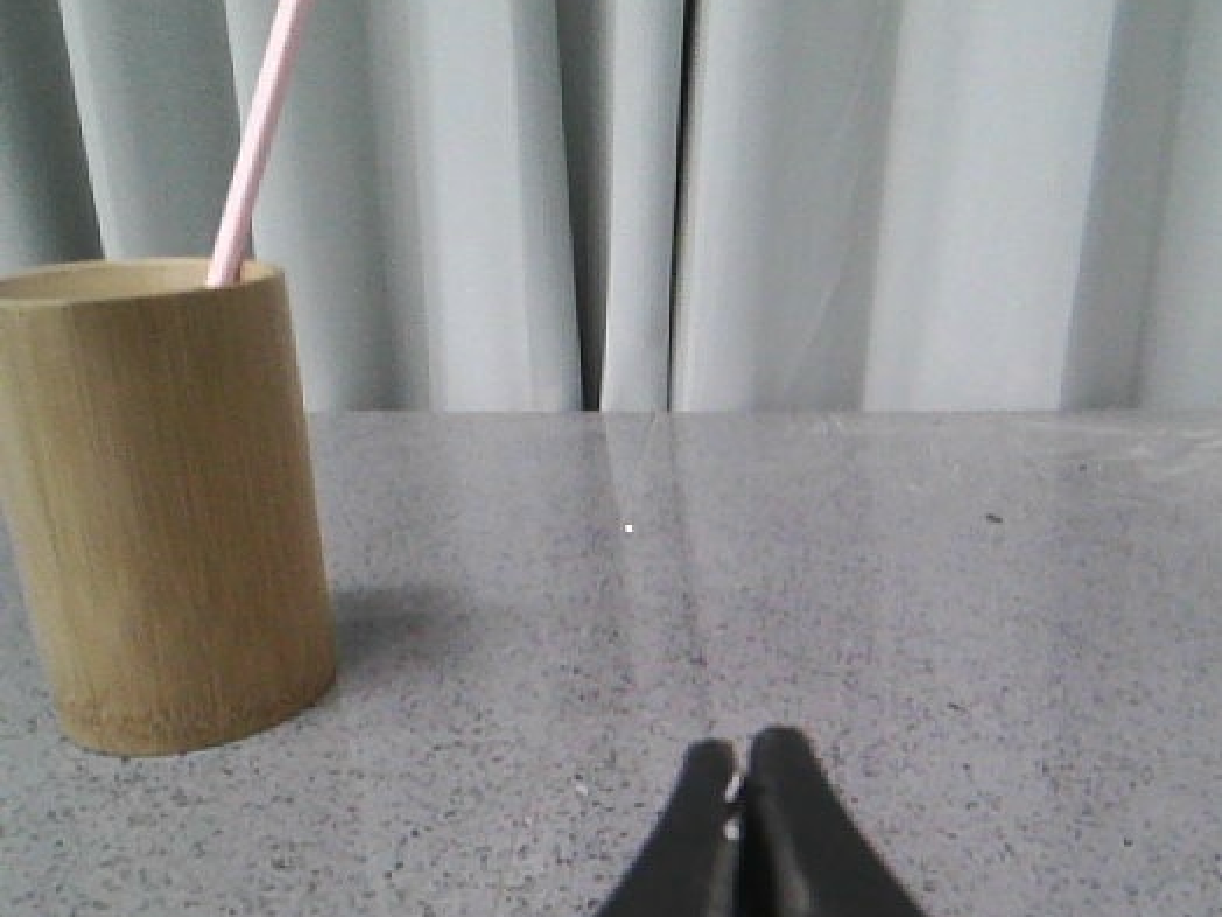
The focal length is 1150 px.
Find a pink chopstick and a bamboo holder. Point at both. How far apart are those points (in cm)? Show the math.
Pink chopstick: at (283, 54), depth ≈ 36.4 cm
Bamboo holder: at (157, 493), depth ≈ 30.3 cm
Offset across the image ≈ 13.9 cm
Depth offset = 36.4 - 30.3 = 6.1 cm
Total distance = √(offset across the image² + depth offset²) = √(13.9² + 6.1²) = 15.2 cm
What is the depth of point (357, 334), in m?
0.705
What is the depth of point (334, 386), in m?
0.705
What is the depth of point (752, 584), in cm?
44.7
